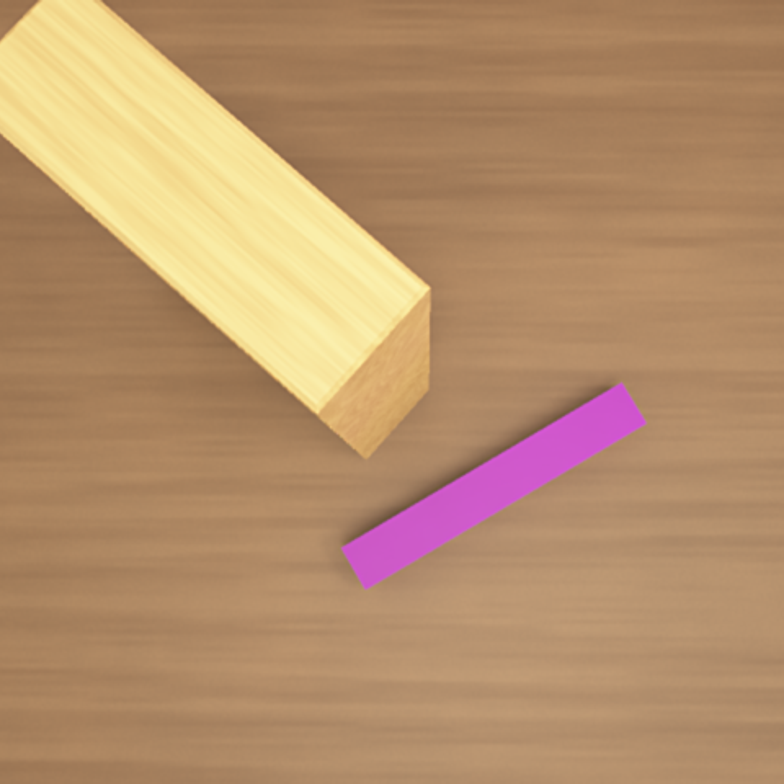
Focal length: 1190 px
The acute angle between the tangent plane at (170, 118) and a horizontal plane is 0°.
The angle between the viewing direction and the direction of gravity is 6°.
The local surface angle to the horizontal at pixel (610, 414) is 0°.
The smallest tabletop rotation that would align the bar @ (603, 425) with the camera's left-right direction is 30°.
